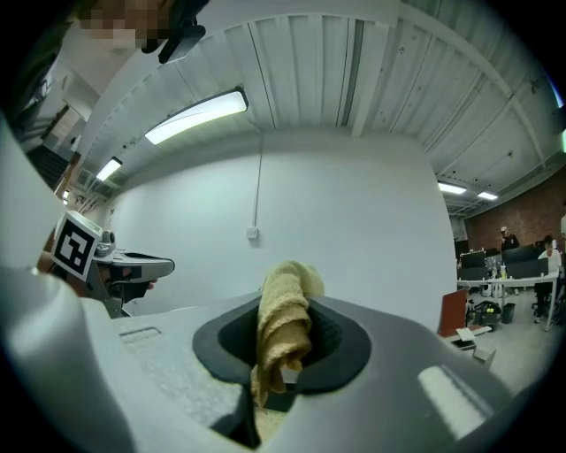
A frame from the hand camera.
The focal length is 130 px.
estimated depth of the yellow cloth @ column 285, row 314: 77 millimetres
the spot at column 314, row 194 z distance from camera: 1007 millimetres
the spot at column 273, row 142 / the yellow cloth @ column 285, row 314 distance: 1455 millimetres
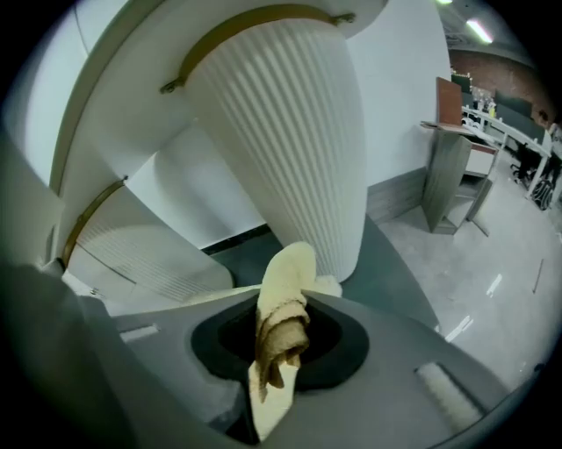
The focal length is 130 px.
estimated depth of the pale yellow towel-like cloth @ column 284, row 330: 71 millimetres
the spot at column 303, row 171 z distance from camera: 161 millimetres
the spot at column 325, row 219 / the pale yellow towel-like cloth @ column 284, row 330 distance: 191 millimetres
